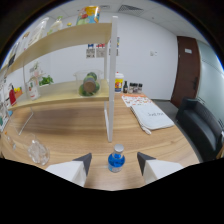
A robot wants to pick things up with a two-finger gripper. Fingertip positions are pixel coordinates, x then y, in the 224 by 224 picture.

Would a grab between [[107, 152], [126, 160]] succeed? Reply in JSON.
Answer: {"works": true}

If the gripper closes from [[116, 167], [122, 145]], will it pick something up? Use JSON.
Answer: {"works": true}

